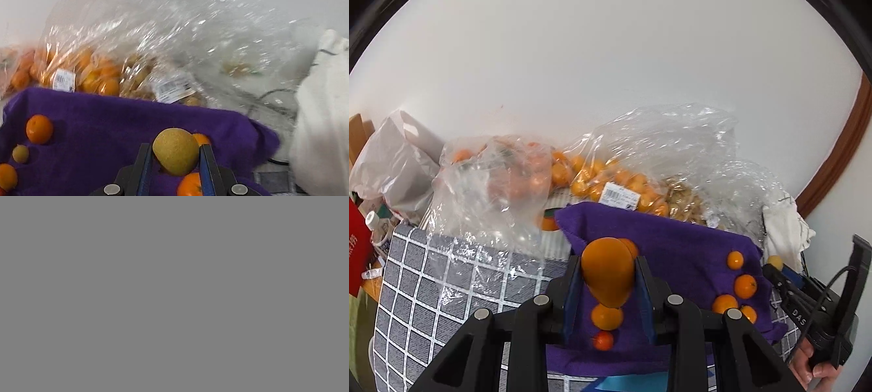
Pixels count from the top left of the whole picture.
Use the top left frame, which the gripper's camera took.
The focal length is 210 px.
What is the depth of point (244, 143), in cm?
21.3
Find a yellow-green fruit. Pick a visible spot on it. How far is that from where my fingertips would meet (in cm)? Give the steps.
Where the fingertips would meet: pixel (177, 154), depth ≈ 12.9 cm
Yellow-green fruit: pixel (175, 151), depth ≈ 10.7 cm
Ahead = object depth - fingertip depth = 10.7 - 12.9 = -2.2 cm
Right of the fingertips ≈ -0.1 cm
Down from the fingertips ≈ -0.8 cm
Total distance = sqrt(ahead^2 + right^2 + down^2) = sqrt((-2.2)^2 + (-0.1)^2 + (-0.8)^2) = 2.3 cm
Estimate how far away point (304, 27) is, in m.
0.307
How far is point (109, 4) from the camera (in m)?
0.292
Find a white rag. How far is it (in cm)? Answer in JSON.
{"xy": [338, 116], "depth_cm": 17.1}
